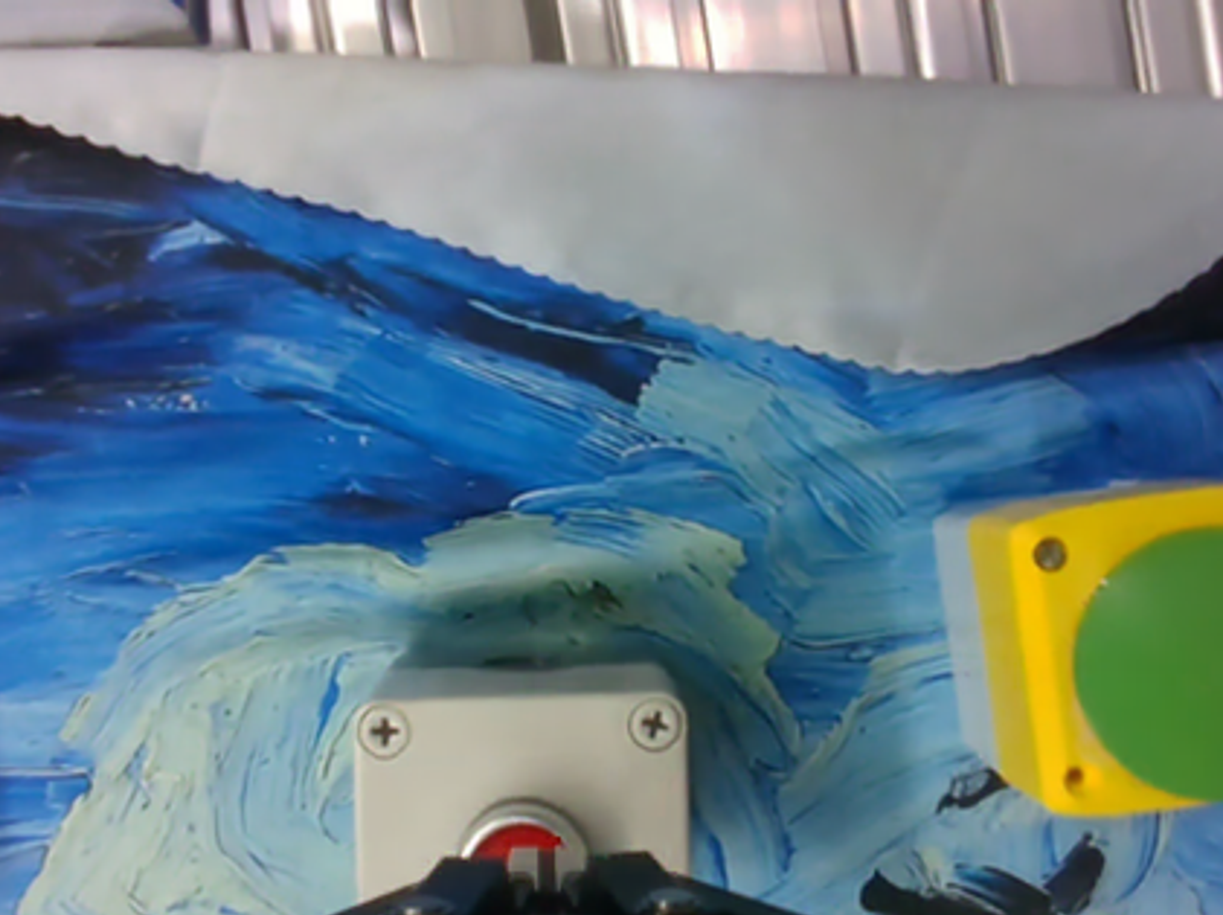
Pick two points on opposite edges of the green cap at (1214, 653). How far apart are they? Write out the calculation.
Real span ≈ 5.9 cm
Edge pixels: (1214, 530), (1214, 800)
Span in the image = 800 − 530 = 270 px
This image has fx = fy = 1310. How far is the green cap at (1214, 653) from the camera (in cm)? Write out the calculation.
Distance from the camera = focal length × real span / span in the image = 1310 × 5.9 / 270 = 28.6 cm
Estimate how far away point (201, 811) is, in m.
0.369
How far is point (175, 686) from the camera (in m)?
0.367
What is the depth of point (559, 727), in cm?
28.8
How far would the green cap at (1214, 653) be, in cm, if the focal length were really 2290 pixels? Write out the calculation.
Distance from the camera = focal length × real span / span in the image = 2290 × 5.9 / 270 = 50.0 cm
